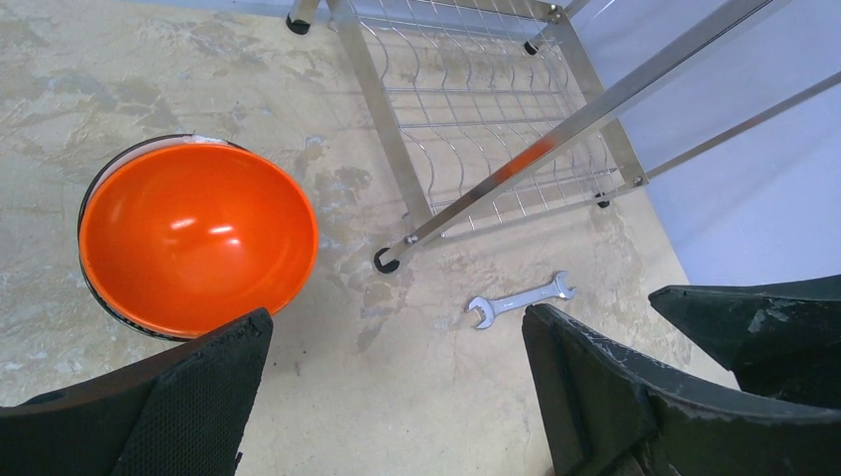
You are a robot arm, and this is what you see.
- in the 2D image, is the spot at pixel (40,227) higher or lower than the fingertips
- Higher.
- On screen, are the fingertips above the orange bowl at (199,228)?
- No.
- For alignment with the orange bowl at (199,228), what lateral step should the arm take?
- Left: 12.4 centimetres.
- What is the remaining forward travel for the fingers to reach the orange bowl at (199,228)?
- 9.1 centimetres.
